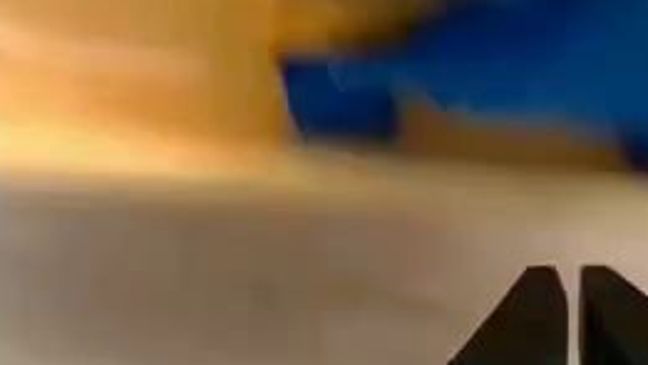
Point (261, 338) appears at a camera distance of 4.9in.
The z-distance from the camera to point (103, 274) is 4.8in.
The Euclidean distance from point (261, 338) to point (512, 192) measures 1.8in.
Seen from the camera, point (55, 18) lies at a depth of 4.7in.
